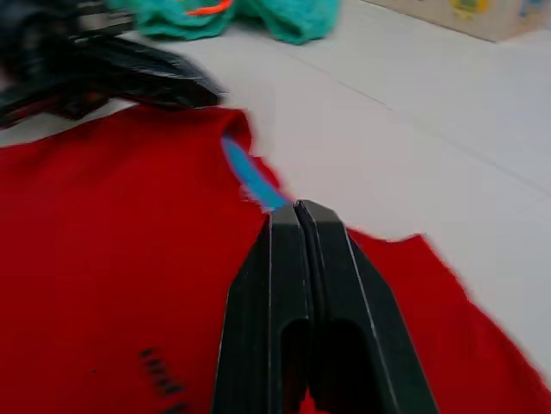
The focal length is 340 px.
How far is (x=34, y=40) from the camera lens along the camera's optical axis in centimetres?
16.1

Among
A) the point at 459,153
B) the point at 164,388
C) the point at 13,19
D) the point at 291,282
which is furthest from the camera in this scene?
the point at 459,153

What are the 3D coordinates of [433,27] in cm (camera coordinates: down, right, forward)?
(-23.1, 20.5, 43.4)

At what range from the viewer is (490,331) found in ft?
0.419

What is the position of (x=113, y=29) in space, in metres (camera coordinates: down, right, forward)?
(-0.092, -0.085, 0.174)

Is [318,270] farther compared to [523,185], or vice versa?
[523,185]

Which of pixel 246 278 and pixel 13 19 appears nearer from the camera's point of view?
pixel 246 278

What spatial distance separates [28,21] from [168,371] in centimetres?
16.9

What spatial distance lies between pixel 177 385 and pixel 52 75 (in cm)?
16.3

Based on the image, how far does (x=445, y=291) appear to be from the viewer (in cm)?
13.8

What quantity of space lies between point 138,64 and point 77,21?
3.2cm

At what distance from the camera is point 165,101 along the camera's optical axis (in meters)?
0.186

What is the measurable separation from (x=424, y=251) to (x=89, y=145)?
0.605ft

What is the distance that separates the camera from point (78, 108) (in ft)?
0.646

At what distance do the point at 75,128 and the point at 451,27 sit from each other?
44.8cm

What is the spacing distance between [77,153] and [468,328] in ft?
0.677

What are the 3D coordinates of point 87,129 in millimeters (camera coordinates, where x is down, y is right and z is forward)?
(-44, -110, 195)

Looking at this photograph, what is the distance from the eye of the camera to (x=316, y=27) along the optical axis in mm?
361

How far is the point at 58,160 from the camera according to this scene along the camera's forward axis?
181 mm

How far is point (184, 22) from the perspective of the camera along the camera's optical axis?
337 mm

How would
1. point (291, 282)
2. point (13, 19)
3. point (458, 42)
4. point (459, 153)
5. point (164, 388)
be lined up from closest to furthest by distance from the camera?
point (291, 282)
point (164, 388)
point (13, 19)
point (459, 153)
point (458, 42)

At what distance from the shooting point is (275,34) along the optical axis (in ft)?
1.166

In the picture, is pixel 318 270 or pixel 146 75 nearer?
pixel 318 270
